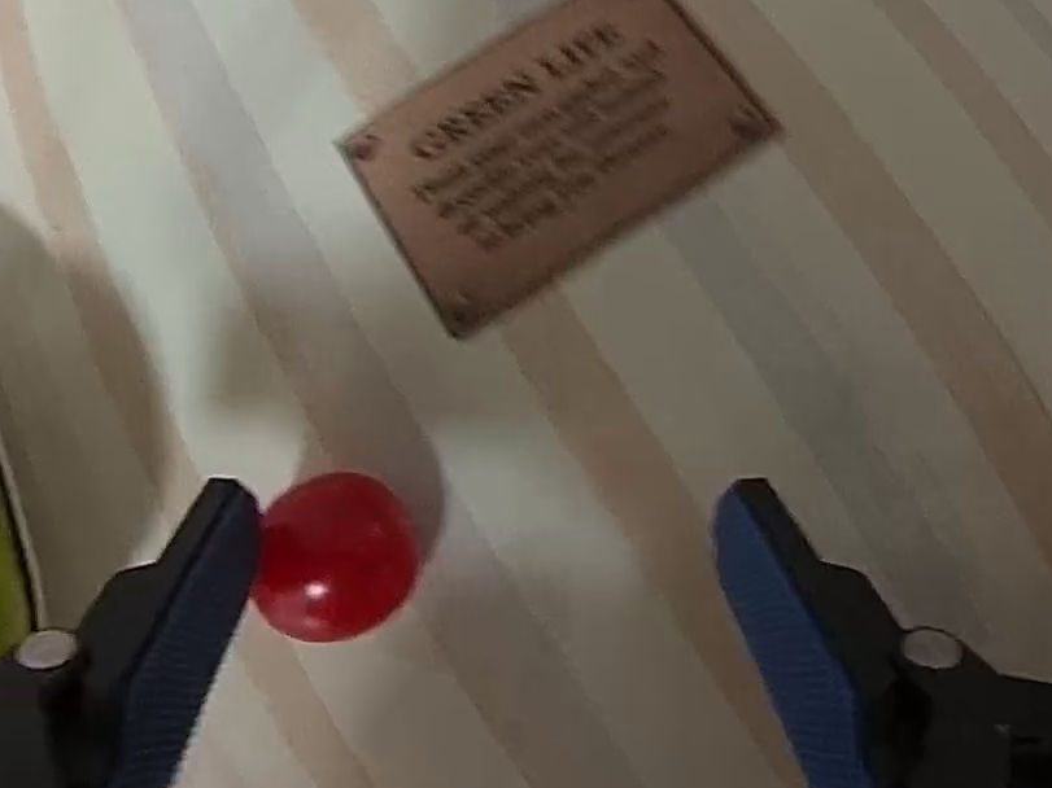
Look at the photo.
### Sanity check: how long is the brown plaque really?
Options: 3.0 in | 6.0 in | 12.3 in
3.0 in

